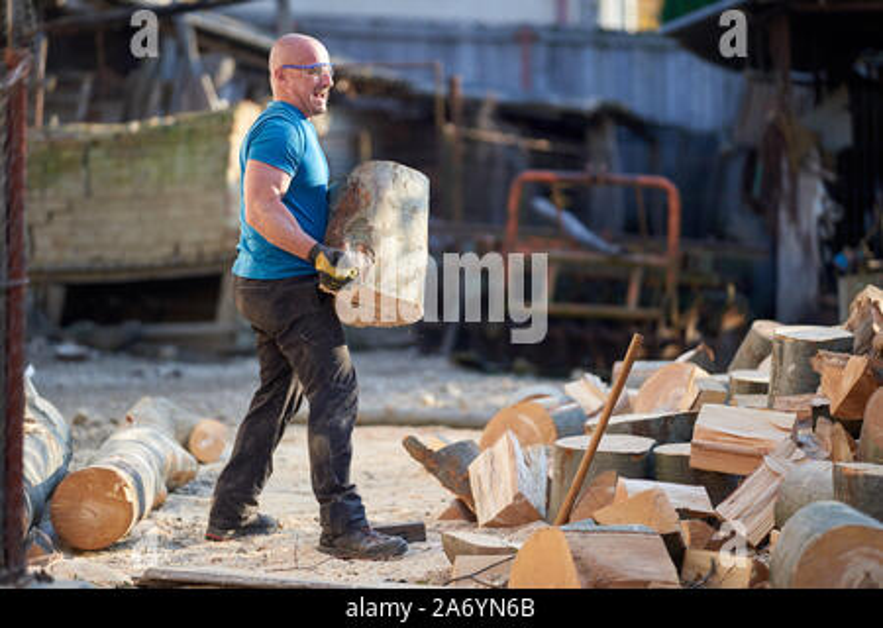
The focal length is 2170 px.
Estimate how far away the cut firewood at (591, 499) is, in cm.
789.8
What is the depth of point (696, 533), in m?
6.770
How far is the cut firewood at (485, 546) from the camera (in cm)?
690.6
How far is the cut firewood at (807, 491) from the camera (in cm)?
682.4
